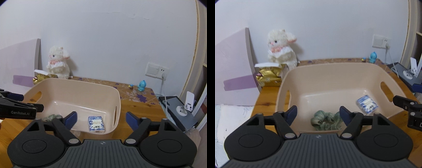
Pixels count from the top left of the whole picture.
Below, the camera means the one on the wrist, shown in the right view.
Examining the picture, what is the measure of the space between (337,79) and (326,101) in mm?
85

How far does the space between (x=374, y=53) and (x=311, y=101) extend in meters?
0.50

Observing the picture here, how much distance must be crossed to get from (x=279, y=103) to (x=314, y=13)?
48.4 cm

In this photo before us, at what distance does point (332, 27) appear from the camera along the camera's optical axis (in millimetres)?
480

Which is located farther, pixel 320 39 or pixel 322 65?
pixel 320 39

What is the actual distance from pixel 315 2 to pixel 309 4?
1.38 inches

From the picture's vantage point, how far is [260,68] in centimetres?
38.9

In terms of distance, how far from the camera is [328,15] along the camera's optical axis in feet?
1.41

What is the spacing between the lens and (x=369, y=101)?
286 millimetres

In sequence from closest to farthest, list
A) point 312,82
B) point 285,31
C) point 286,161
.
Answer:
1. point 286,161
2. point 312,82
3. point 285,31

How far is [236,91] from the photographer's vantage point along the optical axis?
531 millimetres

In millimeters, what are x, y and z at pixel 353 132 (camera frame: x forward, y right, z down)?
(63, 26, 37)

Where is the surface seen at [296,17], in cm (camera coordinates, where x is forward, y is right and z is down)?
(42.5, -12.0, -35.8)

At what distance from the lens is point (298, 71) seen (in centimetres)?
28.9

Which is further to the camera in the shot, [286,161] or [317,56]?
[317,56]

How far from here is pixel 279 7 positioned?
367 mm

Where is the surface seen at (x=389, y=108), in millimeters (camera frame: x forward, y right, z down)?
(223, 209, 72)

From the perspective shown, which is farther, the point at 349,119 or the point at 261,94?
the point at 261,94

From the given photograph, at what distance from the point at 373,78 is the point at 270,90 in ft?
1.38

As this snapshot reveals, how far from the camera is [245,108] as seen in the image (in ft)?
1.96

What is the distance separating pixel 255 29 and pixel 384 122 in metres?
0.67

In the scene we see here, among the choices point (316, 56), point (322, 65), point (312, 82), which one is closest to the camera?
point (322, 65)

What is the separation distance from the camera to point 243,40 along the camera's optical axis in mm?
392
